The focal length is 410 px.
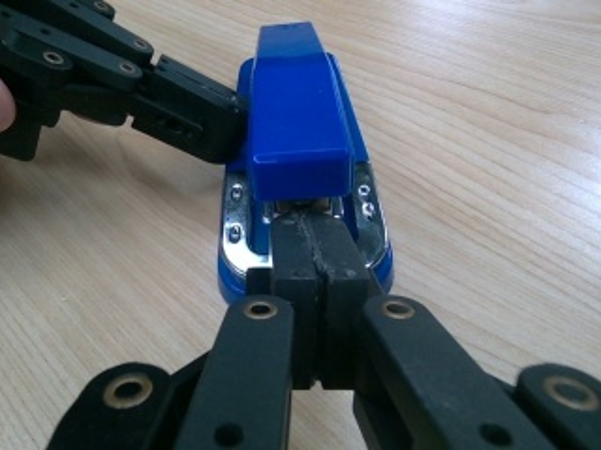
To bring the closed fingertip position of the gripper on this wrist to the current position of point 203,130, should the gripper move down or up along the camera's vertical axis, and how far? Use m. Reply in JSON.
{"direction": "up", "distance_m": 0.040}

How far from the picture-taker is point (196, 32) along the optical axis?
24.1 cm

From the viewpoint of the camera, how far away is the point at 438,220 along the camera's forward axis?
0.503 feet

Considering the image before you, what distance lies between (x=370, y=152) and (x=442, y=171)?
30mm

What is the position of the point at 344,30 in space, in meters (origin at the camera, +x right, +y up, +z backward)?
(0.025, 0.112, -0.236)

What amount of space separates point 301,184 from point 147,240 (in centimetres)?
8.8

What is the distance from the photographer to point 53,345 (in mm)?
127

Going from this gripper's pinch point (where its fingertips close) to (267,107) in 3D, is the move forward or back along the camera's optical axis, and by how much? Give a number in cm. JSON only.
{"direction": "back", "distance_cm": 2.2}

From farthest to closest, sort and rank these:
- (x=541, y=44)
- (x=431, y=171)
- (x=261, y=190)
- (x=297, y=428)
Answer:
1. (x=541, y=44)
2. (x=431, y=171)
3. (x=297, y=428)
4. (x=261, y=190)

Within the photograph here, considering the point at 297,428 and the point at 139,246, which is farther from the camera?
the point at 139,246

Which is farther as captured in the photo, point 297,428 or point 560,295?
point 560,295

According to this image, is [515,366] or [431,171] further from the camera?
[431,171]

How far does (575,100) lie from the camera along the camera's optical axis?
19.2 centimetres

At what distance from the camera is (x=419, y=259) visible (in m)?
0.144

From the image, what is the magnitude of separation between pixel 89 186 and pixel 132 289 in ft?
0.192

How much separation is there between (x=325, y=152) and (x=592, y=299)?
0.108 meters

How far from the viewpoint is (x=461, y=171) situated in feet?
0.550

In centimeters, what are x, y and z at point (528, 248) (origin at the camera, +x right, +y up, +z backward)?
(7.8, -0.8, -14.5)

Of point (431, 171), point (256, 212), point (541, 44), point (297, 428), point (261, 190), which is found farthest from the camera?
point (541, 44)

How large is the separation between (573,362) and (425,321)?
0.273ft

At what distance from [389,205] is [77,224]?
0.402 feet

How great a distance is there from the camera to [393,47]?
22.3 centimetres

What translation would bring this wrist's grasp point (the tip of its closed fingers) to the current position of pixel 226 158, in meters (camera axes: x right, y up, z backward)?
(-0.028, 0.031, -0.038)

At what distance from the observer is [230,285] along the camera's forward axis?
126 millimetres

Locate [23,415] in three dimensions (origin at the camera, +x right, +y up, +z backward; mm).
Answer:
(-82, -57, -114)

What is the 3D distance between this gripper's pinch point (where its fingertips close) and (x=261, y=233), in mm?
18

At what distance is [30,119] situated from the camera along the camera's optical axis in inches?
4.75
